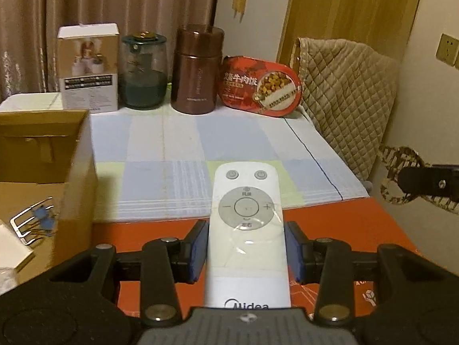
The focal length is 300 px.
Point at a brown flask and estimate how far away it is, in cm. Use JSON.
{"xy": [198, 69], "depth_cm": 63.5}
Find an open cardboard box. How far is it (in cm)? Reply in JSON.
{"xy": [17, 161], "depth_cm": 36.6}
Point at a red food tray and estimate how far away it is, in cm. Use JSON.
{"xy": [260, 87], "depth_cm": 71.6}
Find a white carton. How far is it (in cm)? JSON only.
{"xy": [89, 73], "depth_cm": 55.2}
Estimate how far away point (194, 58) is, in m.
0.620
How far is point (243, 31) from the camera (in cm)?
106.1
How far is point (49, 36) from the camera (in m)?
1.153
